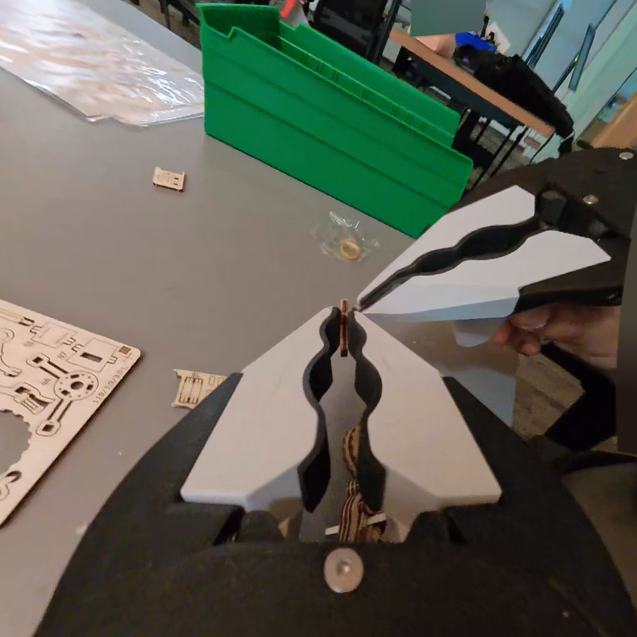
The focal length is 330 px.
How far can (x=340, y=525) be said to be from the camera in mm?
142

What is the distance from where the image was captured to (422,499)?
6.1 centimetres

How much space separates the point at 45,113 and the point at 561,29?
23.342ft

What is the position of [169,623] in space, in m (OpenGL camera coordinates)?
(-0.019, -0.041, -0.044)

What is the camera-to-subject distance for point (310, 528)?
0.156 m

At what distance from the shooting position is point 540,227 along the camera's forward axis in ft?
0.546

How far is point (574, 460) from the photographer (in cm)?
24.0

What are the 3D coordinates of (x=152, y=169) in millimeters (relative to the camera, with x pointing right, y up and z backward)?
(-139, 127, -313)

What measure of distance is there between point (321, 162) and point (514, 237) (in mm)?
268

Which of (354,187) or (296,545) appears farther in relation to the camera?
(354,187)

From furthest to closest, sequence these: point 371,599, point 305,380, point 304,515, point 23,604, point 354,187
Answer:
point 354,187 → point 304,515 → point 23,604 → point 305,380 → point 371,599

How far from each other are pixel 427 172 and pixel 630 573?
34.4 centimetres

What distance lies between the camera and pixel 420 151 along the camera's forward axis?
332 mm

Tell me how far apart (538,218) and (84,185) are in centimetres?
30.3

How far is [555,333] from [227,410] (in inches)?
6.60

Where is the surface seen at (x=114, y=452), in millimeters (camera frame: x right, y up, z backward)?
(-89, -60, -155)

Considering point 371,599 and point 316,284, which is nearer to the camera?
point 371,599

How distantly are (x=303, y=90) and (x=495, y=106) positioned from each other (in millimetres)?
1392

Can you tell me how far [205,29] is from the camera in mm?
323

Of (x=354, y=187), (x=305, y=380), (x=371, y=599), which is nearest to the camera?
(x=371, y=599)

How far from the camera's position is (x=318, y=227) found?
33.1 centimetres

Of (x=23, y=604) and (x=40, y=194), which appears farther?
(x=40, y=194)

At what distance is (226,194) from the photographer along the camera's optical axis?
32.6 centimetres
